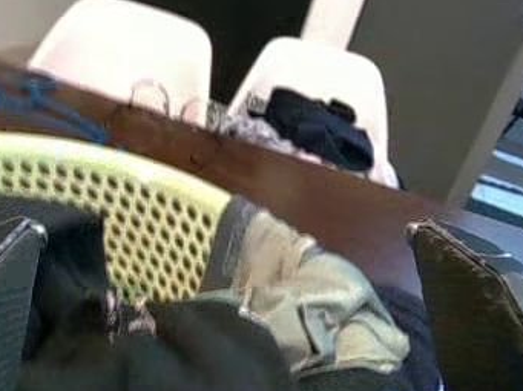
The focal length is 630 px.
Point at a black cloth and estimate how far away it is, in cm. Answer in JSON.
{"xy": [312, 124], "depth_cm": 106.8}
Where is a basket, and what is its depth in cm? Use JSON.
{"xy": [158, 210], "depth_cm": 42.3}
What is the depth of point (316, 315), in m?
0.29
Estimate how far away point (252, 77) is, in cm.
122.6
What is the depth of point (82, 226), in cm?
28.9
